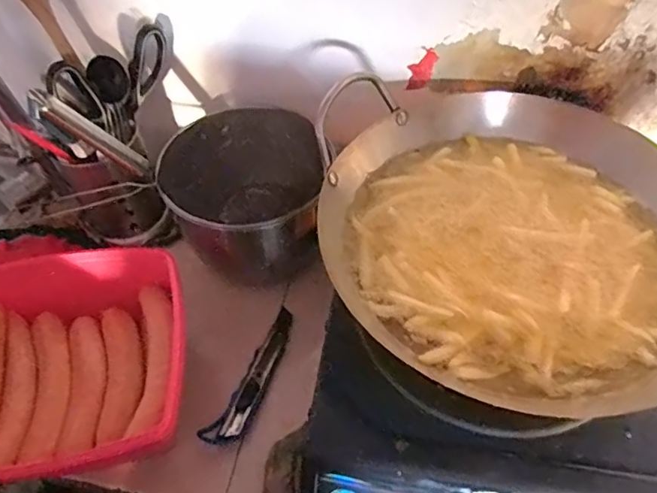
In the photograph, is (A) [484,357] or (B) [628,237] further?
(B) [628,237]

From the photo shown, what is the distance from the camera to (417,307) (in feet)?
1.31

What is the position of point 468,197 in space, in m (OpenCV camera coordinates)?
(0.125, -0.044, 0.466)

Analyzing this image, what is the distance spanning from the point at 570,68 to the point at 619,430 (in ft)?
1.09

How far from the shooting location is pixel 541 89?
1.733 feet

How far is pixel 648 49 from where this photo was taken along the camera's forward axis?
0.48m

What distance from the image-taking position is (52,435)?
456 mm

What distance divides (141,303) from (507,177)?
0.37 meters

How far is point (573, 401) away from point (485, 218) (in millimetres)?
166

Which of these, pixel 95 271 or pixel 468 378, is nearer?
pixel 468 378

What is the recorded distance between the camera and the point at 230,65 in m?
0.56

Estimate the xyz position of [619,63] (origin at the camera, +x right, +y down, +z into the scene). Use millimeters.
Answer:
(273, -172, 491)

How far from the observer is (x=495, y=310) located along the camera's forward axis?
397 millimetres

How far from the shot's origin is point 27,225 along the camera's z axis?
668mm

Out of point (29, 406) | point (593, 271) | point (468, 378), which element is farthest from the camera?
point (29, 406)

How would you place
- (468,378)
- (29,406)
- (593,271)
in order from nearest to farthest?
(468,378) → (593,271) → (29,406)

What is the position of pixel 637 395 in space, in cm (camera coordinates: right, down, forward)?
(20.6, 9.9, 34.9)

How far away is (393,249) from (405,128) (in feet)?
0.47

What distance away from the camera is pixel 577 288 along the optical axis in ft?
1.33

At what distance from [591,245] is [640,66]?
19.3cm

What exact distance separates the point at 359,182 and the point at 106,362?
296mm

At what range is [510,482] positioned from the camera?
401 mm
